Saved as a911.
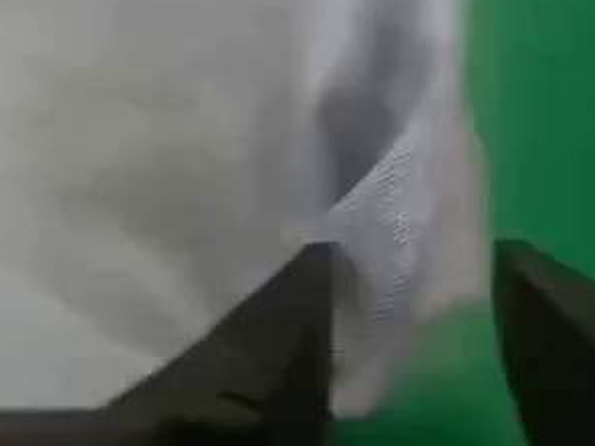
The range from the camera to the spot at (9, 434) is 36 millimetres.
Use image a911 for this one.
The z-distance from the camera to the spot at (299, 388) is 78 millimetres.
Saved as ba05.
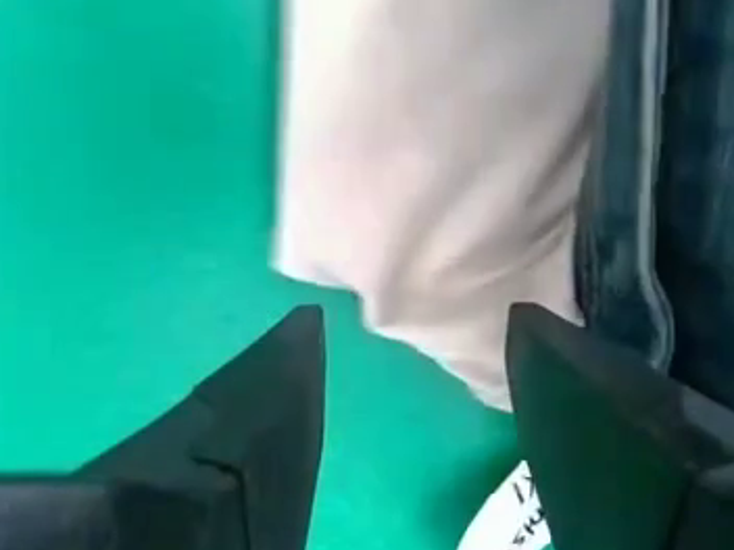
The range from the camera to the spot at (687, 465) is 62 millimetres.
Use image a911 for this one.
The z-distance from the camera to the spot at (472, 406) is 200 millimetres.
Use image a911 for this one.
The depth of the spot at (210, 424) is 51 millimetres.
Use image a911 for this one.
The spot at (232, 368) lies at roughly 65 millimetres from the camera.
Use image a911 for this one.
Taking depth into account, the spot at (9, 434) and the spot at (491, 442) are 189 millimetres apart.
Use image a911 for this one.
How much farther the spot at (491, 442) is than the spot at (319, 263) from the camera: 106 millimetres.
